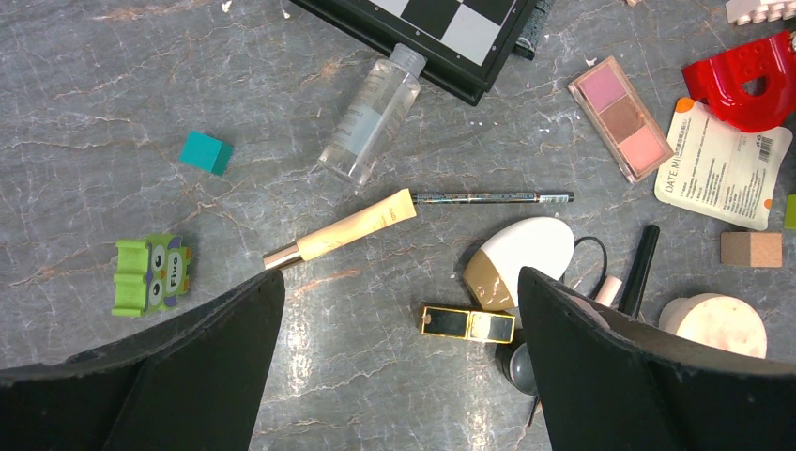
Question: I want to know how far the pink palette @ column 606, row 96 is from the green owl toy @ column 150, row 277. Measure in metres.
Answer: about 0.383 metres

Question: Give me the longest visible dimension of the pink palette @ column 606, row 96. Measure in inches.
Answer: about 4.1 inches

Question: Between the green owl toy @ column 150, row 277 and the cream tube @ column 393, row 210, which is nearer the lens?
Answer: the green owl toy

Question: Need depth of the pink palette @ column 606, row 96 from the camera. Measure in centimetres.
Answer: about 35.4 centimetres

